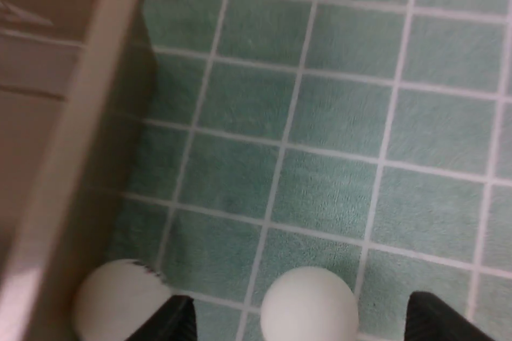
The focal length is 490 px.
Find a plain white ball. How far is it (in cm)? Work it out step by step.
Position in the image: (308, 309)
Endpoints: (260, 318), (358, 318)
Size in the image = 358 − 260 = 98 px
Real size ≈ 3.7 cm
Depth = focal length × real size / size in the image = 490 × 3.7 / 98 = 18.5 cm
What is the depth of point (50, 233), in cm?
14.6
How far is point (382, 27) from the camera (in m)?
0.243
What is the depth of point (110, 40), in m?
0.160
